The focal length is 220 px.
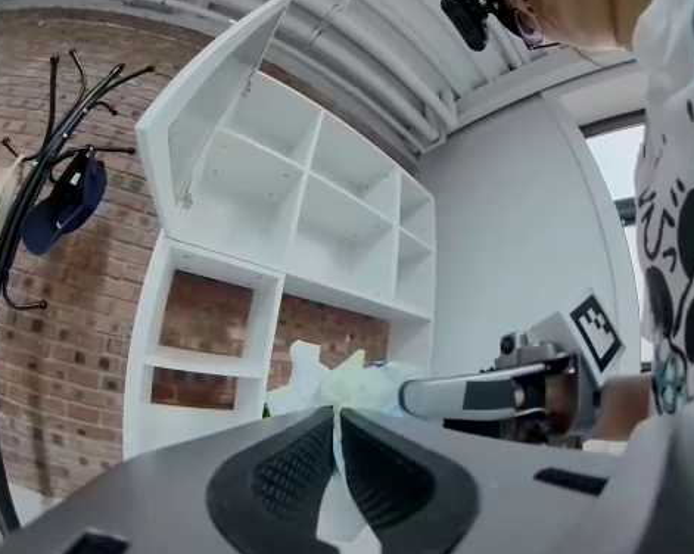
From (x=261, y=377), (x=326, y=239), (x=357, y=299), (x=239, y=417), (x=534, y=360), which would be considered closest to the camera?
(x=534, y=360)

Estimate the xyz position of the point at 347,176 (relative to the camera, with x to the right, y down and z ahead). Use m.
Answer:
(0.004, -0.501, 1.066)

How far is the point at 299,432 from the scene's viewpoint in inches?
3.08

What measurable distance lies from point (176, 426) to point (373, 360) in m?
0.922

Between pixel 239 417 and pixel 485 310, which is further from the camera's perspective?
pixel 485 310

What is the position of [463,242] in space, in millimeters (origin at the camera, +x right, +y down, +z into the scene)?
(714, -220, 1299)

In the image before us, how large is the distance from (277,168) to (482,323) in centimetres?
117.3

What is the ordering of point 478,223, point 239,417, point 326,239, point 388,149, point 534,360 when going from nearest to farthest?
1. point 534,360
2. point 239,417
3. point 326,239
4. point 478,223
5. point 388,149

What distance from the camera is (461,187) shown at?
4.611ft

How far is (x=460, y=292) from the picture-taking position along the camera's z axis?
1223mm

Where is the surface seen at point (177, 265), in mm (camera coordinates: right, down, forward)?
(-469, -40, 526)

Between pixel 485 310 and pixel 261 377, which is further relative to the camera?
pixel 485 310

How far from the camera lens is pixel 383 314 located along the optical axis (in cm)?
98.3

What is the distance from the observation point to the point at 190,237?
0.420 metres

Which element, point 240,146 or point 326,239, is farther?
point 326,239

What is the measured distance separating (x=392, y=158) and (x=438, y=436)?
1802 millimetres

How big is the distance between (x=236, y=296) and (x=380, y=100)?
145.7 cm

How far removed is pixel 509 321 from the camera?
3.192 ft

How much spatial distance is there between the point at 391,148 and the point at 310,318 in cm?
142.7

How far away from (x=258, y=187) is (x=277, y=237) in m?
0.231

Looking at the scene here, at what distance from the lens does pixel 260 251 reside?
0.758 m

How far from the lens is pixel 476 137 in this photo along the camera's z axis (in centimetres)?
139.8

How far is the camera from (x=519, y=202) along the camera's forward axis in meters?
1.083
